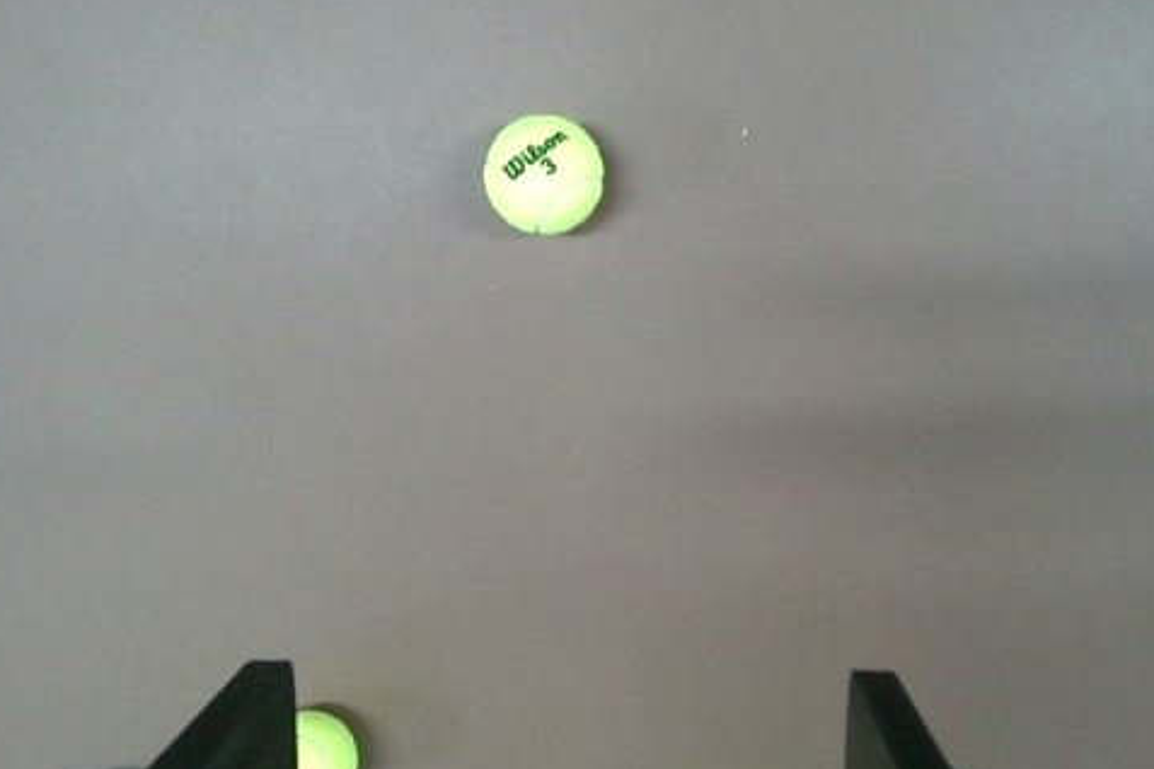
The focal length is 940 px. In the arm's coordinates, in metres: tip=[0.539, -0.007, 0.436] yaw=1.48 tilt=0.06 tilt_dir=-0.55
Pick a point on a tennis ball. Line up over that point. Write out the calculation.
Tennis ball: at (545, 163)
Going straight down, the gripper lands at: (635, 364)
Error right in the image ~ -0.046 m
Error up in the image ~ 0.123 m
Image right, in the arm's axes = (cos(yaw), sin(yaw)) = (cos(1.48), sin(1.48)) = (0.091, 0.996)
Image up, in the arm's axes = (-sin(yaw), cos(yaw)) = (-0.996, 0.091)
Move = error right * image right + error up * image up = -0.046 * (0.091, 0.996) + 0.123 * (-0.996, 0.091) = (-0.127, -0.035) m
Goal = tip + move = (0.539, -0.007) + (-0.127, -0.035) = (0.412, -0.042) m
Distance to move = sqrt((-0.127)**2 + (-0.035)**2) = 0.132 m
Lined up to begin with (within 0.02 m)? 0.132 >= 0.02, so no
